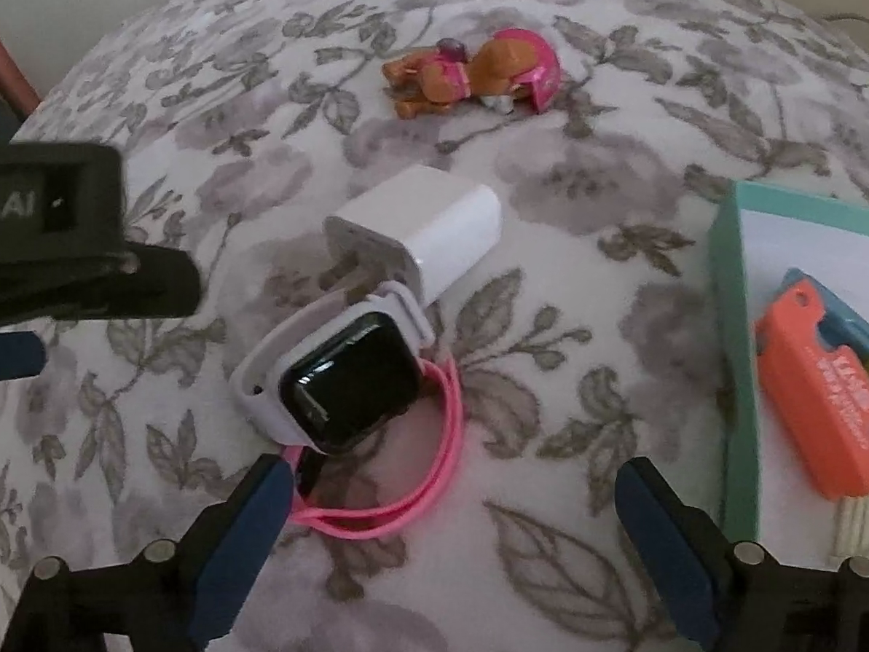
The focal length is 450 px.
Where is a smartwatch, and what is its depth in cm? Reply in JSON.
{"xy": [339, 367], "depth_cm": 11.1}
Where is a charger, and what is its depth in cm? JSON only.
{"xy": [419, 229], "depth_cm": 12.3}
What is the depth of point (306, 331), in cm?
14.5
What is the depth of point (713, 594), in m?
0.06
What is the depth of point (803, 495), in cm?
10.5
